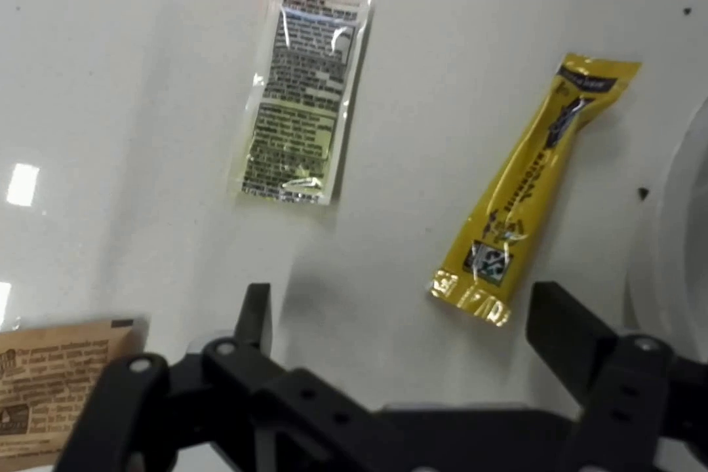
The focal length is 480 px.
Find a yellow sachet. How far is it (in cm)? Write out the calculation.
Location: (516, 189)
Edges: (463, 310), (595, 58)
Span in pixels = sqrt((595 - 463)^2 + (310 - 58)^2) = 284 px
Physical span ≈ 10.4 cm
Depth = focal length * physical span / span in pixels = 480 * 10.4 / 284 = 17.6 cm
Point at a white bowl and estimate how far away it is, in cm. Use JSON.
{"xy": [699, 236], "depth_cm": 18.0}
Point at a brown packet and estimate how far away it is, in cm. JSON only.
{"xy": [35, 387], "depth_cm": 15.8}
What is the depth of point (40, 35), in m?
0.173
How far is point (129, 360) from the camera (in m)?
0.107
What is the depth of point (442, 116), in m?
0.179
